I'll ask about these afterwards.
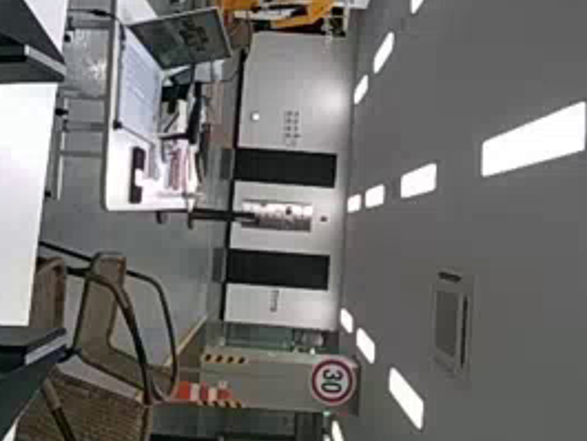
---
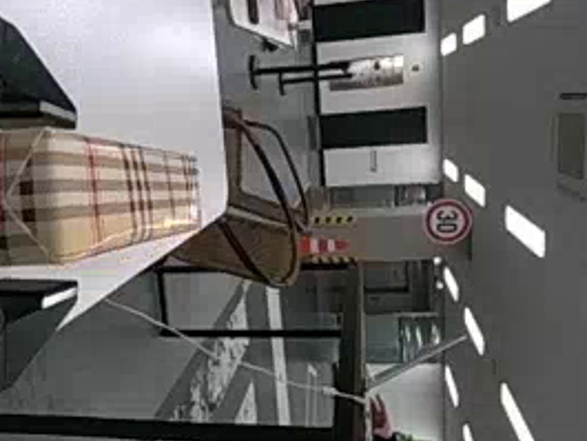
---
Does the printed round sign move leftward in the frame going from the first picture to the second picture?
No.
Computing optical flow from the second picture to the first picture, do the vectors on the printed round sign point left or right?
Left.
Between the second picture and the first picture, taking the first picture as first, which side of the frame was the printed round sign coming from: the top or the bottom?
The bottom.
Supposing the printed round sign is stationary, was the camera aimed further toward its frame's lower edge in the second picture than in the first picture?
Yes.
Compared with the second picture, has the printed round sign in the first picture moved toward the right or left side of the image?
Left.
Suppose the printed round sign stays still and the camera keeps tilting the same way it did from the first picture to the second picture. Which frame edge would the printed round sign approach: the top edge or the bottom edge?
The top edge.
